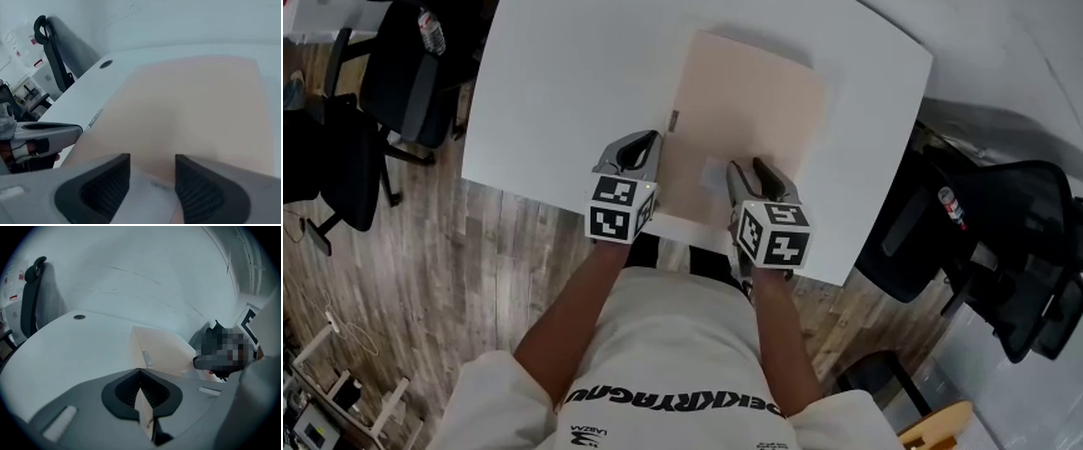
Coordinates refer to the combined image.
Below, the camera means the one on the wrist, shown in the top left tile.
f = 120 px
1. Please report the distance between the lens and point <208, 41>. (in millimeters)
335 mm
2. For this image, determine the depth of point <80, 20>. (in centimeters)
53.8 cm
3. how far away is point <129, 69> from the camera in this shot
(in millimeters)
415 mm
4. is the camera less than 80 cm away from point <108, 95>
yep
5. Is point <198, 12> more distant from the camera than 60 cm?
nope
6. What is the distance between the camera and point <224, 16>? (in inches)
9.8 in
